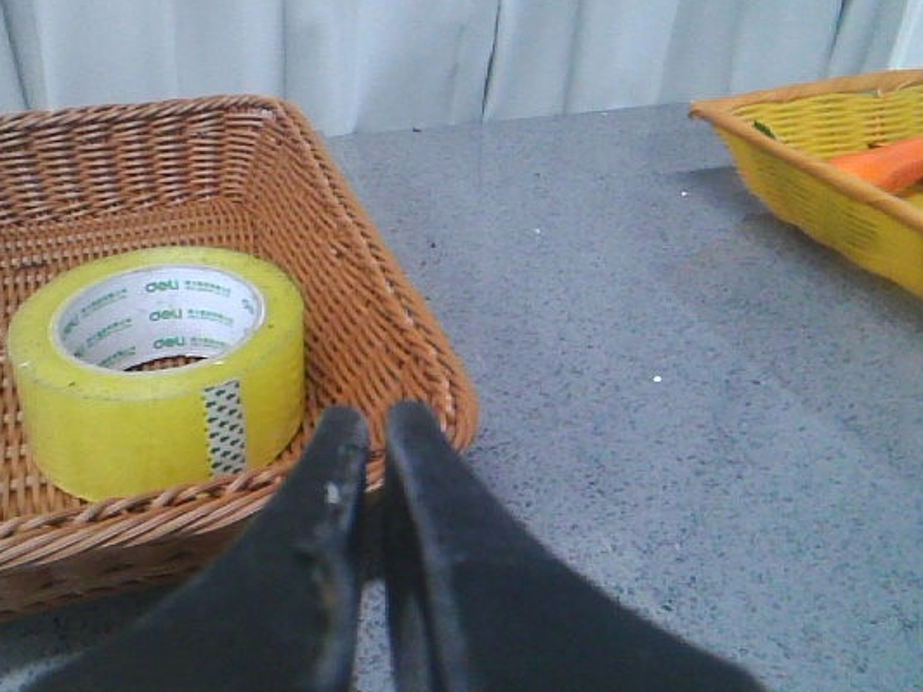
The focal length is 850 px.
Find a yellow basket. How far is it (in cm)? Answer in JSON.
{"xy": [819, 120], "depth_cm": 57.5}
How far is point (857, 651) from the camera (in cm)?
28.6
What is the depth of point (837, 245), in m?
0.485
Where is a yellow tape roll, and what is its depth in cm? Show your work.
Location: (111, 429)
Edge pixels: (19, 397), (303, 337)
Span in the image = √((303 - 19)² + (397 - 337)²) = 290 px
True span ≈ 10.3 cm
Depth = focal length · true span / span in the image = 850 · 10.3 / 290 = 30.2 cm
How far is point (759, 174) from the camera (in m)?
0.522
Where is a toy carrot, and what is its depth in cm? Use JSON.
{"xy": [889, 167], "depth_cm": 51.8}
